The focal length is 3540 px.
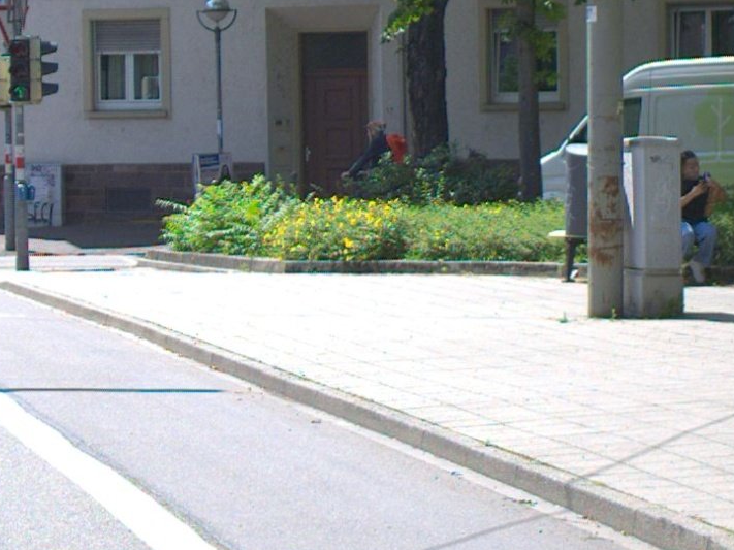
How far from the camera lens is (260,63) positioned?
58533 mm

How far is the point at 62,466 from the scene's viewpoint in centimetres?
1687

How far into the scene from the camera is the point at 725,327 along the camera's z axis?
82.0 ft

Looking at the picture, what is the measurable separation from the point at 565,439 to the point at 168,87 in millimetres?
42221

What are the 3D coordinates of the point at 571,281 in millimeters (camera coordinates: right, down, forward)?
(1810, 49, 31517)

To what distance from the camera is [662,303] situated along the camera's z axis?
88.5 feet

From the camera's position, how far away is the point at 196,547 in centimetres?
1370

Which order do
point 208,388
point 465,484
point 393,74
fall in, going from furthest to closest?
point 393,74, point 208,388, point 465,484

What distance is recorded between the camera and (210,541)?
13899 millimetres

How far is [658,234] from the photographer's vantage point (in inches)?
1063

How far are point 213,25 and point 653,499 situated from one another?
44391 millimetres

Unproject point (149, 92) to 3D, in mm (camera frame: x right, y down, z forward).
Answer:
(-3644, -3045, 59156)

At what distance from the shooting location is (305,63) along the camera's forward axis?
58.4 metres

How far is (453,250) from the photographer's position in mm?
35301

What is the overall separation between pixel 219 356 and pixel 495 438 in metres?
8.43

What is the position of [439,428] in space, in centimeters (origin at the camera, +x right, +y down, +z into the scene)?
(38, 80, 1864)

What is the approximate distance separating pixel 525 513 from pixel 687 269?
38.3ft

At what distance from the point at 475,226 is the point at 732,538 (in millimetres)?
21844

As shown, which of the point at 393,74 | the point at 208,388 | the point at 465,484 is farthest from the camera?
the point at 393,74

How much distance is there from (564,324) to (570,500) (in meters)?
10.2

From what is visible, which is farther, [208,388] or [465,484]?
[208,388]
